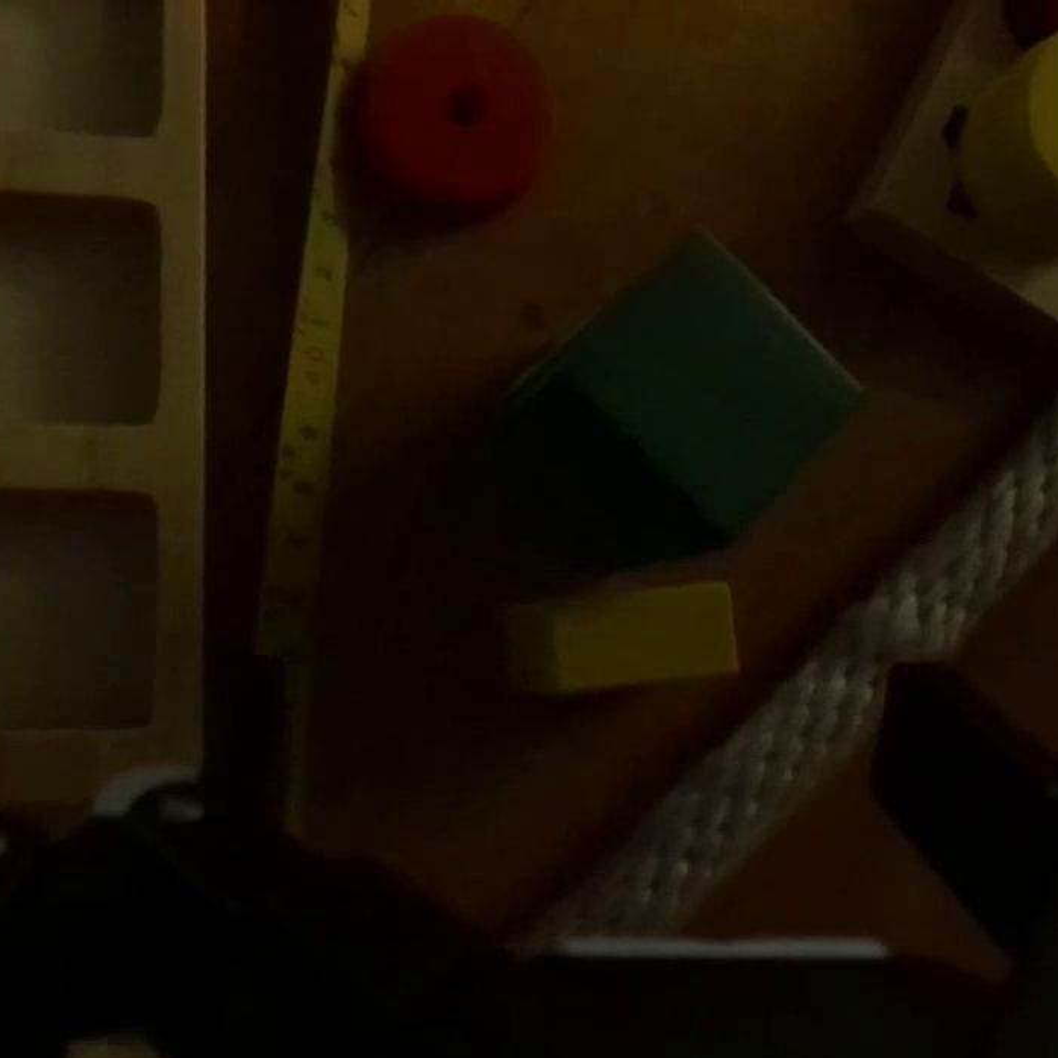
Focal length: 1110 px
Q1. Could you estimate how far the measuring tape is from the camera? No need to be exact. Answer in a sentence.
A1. From the lens, the measuring tape is about 20 cm away.

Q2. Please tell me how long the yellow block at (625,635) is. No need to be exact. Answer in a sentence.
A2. The span of the yellow block at (625,635) along its longest direction is 4 cm.

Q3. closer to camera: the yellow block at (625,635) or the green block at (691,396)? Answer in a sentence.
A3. Between the green block at (691,396) and the yellow block at (625,635), the nearer to the camera turns out to be the green block.

